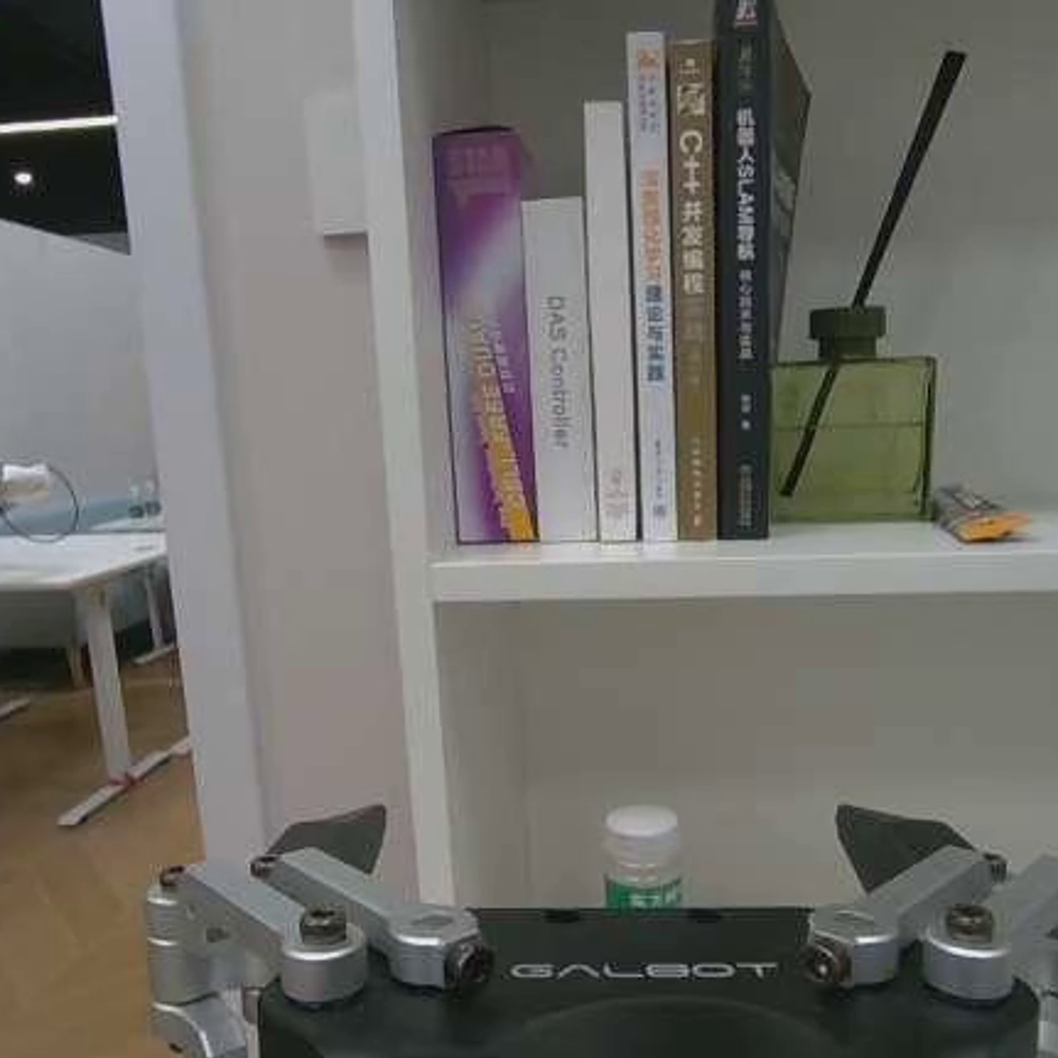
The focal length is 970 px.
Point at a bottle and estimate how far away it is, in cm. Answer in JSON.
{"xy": [639, 833], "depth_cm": 49.3}
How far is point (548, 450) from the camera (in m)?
0.493
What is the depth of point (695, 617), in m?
0.686
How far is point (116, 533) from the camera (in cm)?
364.8
